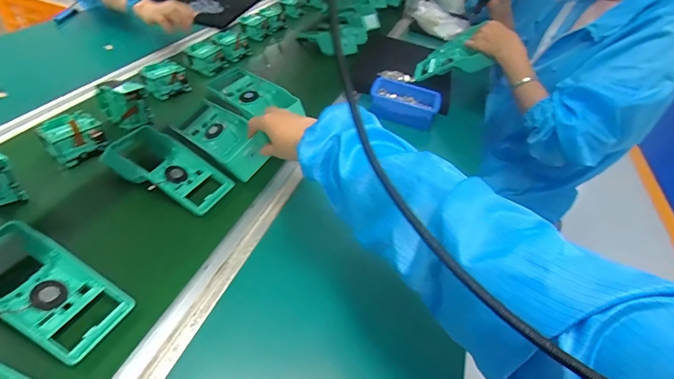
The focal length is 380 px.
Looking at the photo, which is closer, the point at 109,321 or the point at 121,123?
the point at 109,321

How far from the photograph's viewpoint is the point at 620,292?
0.721 feet

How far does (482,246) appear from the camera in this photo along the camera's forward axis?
28.6 centimetres

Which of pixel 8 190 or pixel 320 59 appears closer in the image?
pixel 8 190

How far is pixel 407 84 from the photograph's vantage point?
880mm

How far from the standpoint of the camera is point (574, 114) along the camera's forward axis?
0.71 m

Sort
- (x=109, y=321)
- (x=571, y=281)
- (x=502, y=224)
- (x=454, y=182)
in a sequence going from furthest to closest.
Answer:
(x=109, y=321) > (x=454, y=182) > (x=502, y=224) > (x=571, y=281)

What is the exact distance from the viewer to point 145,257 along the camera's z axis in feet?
1.73

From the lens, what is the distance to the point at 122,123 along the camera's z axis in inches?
26.39

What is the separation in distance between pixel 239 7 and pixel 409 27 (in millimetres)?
595

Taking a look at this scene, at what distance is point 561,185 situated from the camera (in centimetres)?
91.2

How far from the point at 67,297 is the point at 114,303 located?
4.7cm

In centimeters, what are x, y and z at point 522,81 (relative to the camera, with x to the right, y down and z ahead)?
(38.1, -22.2, 78.9)

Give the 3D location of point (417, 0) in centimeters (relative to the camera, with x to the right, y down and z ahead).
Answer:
(28.9, -68.1, 137.7)

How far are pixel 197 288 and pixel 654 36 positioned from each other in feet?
2.89

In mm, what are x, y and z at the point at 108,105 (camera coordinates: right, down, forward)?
(-389, -144, 652)

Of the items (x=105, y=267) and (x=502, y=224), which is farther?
(x=105, y=267)

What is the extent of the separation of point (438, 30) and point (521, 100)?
20.81 inches

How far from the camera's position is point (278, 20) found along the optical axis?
1139mm

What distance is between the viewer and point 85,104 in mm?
642

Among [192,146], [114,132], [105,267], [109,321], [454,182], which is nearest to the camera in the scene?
[454,182]

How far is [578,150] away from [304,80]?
733 mm

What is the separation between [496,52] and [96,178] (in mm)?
792
